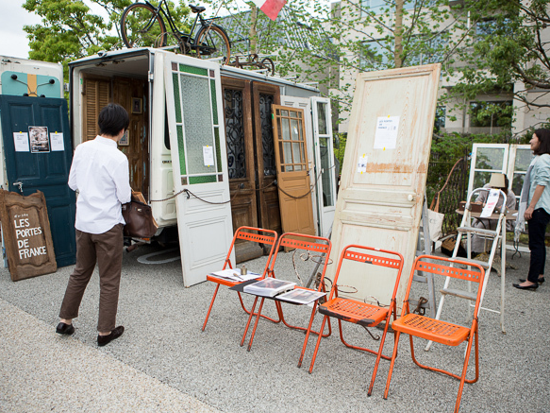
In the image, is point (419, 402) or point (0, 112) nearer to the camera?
point (419, 402)

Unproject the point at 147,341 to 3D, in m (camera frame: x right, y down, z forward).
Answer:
(-1.07, 1.14, 3.47)

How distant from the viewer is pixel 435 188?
9108 mm

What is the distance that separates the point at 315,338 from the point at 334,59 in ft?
31.6

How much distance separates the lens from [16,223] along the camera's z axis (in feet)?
16.2

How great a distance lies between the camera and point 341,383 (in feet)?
9.43

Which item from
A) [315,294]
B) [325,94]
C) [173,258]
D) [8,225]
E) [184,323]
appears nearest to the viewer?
[315,294]

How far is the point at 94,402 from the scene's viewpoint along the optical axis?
103 inches

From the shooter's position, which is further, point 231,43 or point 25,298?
point 231,43

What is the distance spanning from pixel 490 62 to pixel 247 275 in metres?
6.63

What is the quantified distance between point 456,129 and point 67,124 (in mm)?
19364

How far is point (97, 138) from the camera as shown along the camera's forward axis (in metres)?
3.22

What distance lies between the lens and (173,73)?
4.80 metres

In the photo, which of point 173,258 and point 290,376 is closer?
point 290,376

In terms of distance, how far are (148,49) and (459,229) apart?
385cm

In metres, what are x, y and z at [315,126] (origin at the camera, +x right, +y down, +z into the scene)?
(0.71, -1.40, 7.20)

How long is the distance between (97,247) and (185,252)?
1670 millimetres

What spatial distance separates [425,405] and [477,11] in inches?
335

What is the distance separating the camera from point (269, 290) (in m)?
3.16

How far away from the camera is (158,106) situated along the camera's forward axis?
4823 mm

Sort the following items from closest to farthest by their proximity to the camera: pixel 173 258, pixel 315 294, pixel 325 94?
pixel 315 294 → pixel 173 258 → pixel 325 94

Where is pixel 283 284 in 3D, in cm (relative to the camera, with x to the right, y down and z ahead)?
(7, 64, 336)

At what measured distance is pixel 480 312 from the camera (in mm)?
4261
